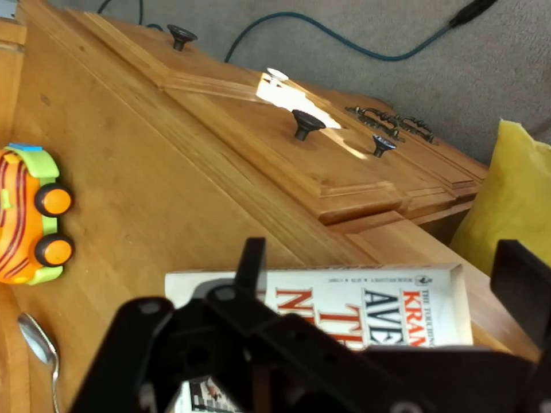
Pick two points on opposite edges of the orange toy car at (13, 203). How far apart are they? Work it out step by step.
True size ≈ 11.9 cm
Edges: (12, 143), (15, 284)
Size in pixels = sqrt((15 - 12)^2 + (284 - 143)^2) = 141 px
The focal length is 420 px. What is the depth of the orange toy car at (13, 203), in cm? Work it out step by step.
Distance from the camera = focal length * true size / size in pixels = 420 * 11.9 / 141 = 35.4 cm
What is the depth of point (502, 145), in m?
0.414
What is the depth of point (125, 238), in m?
0.322
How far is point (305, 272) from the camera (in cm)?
19.7
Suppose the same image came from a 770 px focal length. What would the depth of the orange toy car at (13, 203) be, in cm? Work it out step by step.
Distance from the camera = focal length * true size / size in pixels = 770 * 11.9 / 141 = 65.0 cm
